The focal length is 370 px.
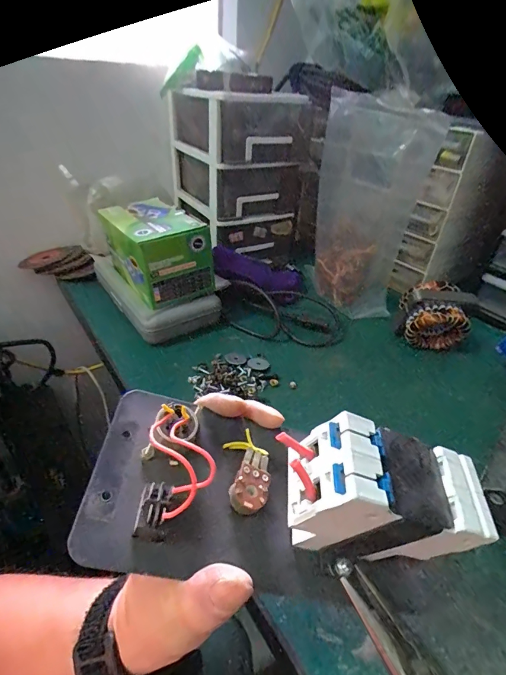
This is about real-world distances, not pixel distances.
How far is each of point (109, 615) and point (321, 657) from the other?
156mm

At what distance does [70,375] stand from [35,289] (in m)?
0.224

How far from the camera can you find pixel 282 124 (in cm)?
61.7

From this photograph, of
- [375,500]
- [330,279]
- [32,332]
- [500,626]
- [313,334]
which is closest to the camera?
[375,500]

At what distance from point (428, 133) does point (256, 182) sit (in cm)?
29.5

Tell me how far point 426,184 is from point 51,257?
648 mm

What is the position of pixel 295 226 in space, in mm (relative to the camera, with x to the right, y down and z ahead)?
(87, -228, 759)

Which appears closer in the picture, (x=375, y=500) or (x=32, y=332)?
(x=375, y=500)

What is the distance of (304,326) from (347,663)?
403 mm

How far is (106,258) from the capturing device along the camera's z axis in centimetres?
63.3

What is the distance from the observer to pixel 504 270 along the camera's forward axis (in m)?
0.592

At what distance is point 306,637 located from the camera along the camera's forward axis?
0.874ft

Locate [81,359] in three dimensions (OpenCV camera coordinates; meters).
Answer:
(-0.386, 0.049, 0.832)

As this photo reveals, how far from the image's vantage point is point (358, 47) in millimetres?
598

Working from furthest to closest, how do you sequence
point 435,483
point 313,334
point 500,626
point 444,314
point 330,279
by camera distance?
1. point 330,279
2. point 313,334
3. point 444,314
4. point 500,626
5. point 435,483

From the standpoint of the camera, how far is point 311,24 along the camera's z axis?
663 mm

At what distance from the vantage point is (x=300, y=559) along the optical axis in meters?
0.175

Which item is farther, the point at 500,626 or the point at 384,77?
the point at 384,77

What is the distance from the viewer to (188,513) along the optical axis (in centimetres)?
17.2

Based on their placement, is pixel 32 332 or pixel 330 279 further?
pixel 32 332

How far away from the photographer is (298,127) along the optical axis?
0.636 meters

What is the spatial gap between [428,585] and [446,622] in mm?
24

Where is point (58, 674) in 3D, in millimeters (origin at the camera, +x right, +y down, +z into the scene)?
(-115, 199, 220)
